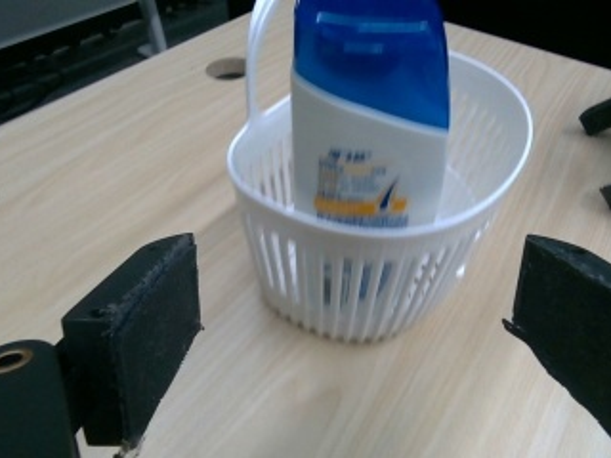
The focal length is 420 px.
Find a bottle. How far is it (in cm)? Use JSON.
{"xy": [369, 100], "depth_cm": 12.9}
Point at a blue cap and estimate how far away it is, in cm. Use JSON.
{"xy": [369, 42], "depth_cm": 11.9}
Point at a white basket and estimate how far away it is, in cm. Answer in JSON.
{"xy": [352, 281], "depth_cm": 17.8}
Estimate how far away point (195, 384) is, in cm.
21.3
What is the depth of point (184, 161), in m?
0.33
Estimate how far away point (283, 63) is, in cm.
43.1
